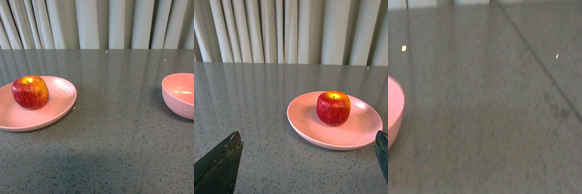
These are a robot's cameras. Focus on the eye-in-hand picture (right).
The spot at (455, 13) or the spot at (525, 84): which one is nearer the camera?
=> The spot at (525, 84).
Which lies at a shorter distance from the camera: the spot at (417, 12) or the spot at (446, 87)?
=> The spot at (446, 87).
Does the spot at (433, 91) appear closer to the camera than the spot at (500, 155) in this picture? Reply YES or NO.
=> NO.
Tell me the distance from the camera to the spot at (451, 67).
=> 0.49 m.
how far apart the spot at (417, 12) and the spot at (455, 13)
=> 0.07 m.
How far are the spot at (500, 155) and the spot at (451, 67) from each other?
=> 0.18 m.
